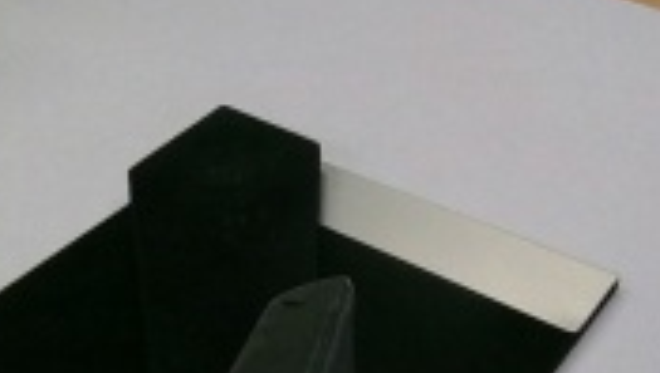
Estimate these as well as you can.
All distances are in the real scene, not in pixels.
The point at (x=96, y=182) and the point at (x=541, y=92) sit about seventeen centimetres from each other.
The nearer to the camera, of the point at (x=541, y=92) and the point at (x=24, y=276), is the point at (x=24, y=276).
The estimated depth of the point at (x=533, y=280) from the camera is twenty-four centimetres.
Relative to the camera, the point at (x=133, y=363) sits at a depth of twenty-three centimetres.
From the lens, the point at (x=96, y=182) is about thirty-one centimetres away.
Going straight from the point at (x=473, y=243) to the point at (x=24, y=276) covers fourteen centimetres.
